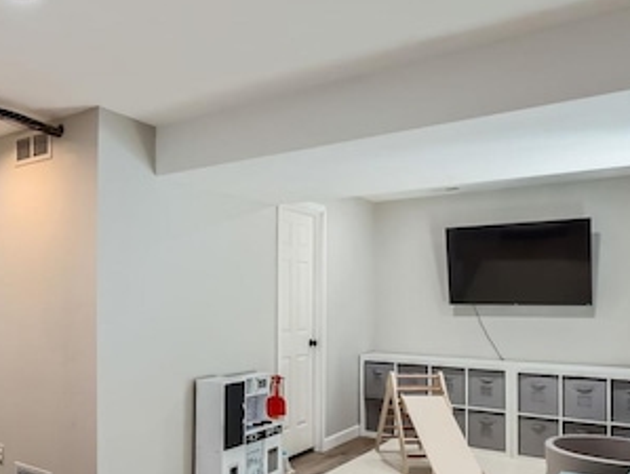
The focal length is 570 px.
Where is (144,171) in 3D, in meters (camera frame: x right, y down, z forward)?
(-1.07, -0.39, 3.44)

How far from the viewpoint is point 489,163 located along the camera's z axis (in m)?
3.55

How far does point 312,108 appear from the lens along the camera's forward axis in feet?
9.99

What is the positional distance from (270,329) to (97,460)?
6.11ft

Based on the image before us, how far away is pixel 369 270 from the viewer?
246 inches

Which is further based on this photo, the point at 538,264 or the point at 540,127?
the point at 538,264

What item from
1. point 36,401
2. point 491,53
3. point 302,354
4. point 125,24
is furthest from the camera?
point 302,354

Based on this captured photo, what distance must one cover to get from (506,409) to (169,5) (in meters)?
4.53

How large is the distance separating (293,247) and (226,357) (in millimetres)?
1352

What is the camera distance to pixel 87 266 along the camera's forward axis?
3.09 meters

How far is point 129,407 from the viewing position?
317cm

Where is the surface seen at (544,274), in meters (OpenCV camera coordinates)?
(1.92, 0.38, 5.46)

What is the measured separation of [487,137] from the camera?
301cm

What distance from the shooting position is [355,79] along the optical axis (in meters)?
2.96

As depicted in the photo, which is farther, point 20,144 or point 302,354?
point 302,354

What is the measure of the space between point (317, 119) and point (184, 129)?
886 millimetres

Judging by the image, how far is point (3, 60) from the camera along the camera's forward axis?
2.49 meters

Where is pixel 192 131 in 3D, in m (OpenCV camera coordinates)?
(-0.75, -0.61, 3.40)

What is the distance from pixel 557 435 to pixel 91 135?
4473 millimetres

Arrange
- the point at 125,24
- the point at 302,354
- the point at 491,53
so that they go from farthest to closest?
the point at 302,354, the point at 491,53, the point at 125,24

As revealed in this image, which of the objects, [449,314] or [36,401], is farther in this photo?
[449,314]

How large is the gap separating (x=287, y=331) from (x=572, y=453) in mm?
2218

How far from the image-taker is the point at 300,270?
16.8ft
